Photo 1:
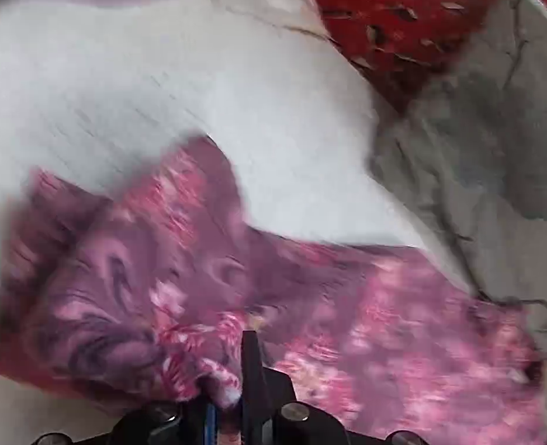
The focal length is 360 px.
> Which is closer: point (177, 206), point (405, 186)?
Point (177, 206)
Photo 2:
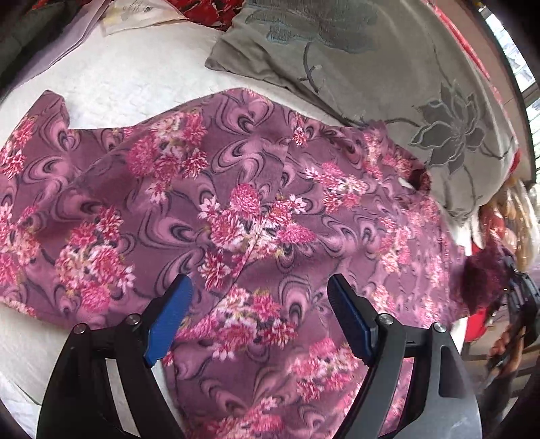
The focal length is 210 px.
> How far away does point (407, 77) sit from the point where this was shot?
6.5 inches
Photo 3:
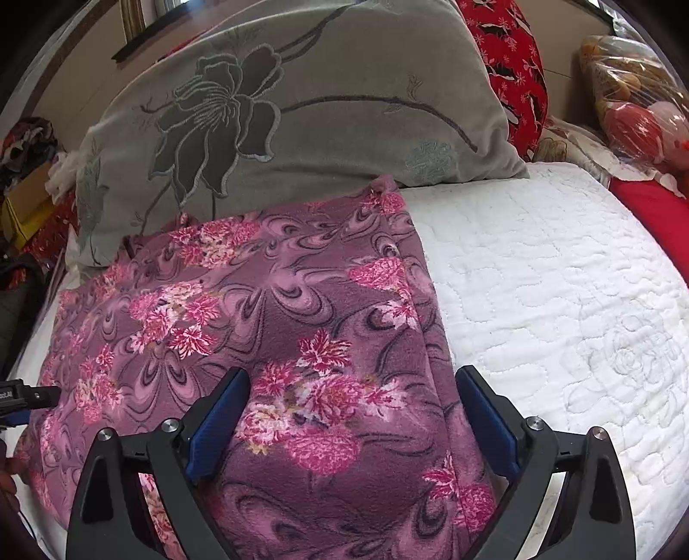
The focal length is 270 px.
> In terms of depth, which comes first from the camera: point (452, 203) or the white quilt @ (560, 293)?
The white quilt @ (560, 293)
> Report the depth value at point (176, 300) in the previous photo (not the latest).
3.4 inches
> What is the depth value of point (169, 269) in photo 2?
4.7 inches
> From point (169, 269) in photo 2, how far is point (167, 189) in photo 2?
2.1 inches
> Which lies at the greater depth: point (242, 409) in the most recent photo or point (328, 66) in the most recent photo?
Point (328, 66) in the most recent photo
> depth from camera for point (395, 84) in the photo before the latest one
7.0 inches
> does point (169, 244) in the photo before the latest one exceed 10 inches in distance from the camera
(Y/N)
N
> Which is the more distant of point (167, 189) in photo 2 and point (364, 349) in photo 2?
Point (167, 189) in photo 2
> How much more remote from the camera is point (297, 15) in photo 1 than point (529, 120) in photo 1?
3.2 inches
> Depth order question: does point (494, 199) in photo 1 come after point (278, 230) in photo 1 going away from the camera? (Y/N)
Y
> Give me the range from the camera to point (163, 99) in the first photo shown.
8.2 inches
